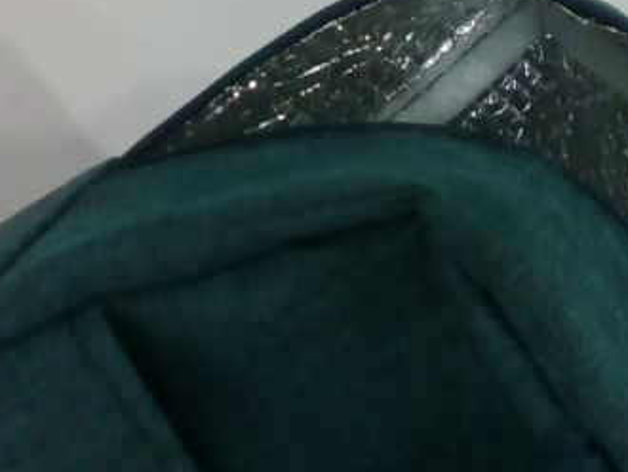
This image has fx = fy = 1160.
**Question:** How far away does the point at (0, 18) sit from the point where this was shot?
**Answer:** About 35.7 cm.

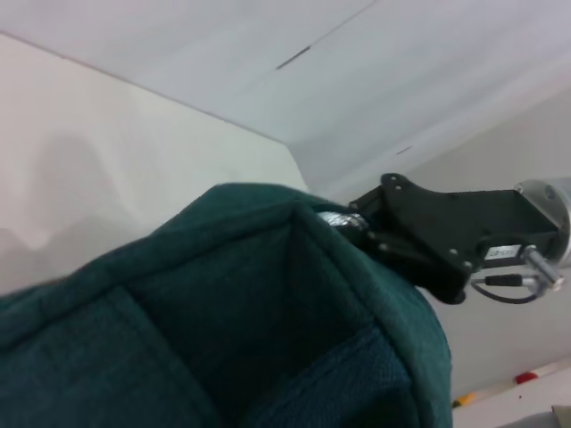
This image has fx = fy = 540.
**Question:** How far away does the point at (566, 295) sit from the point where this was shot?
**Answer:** About 147.0 cm.

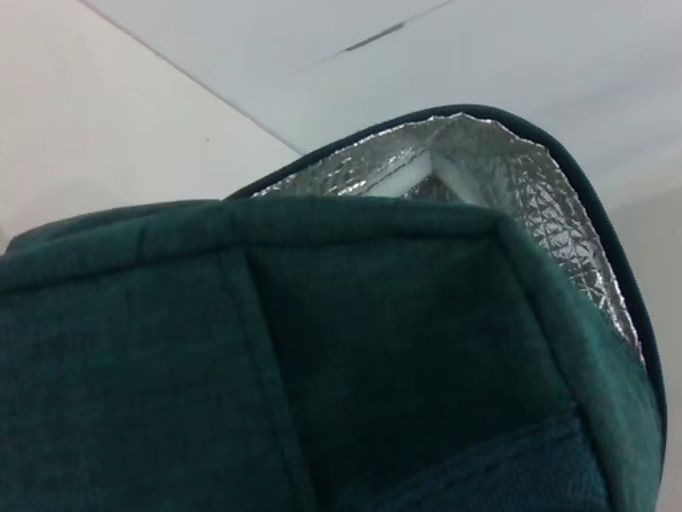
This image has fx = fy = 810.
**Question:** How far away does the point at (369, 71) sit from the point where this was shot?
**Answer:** About 65.4 cm.

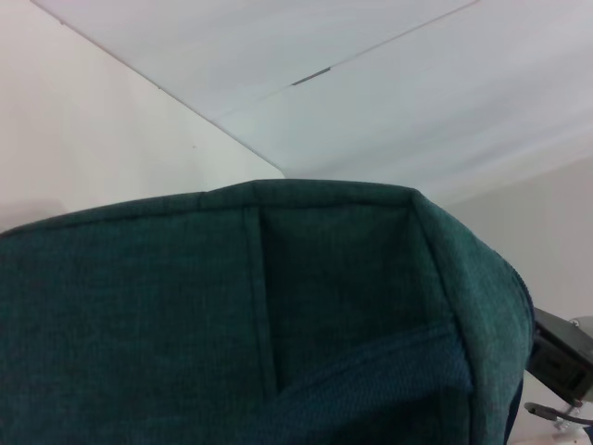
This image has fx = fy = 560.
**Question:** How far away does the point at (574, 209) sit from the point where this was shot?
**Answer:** About 144.5 cm.

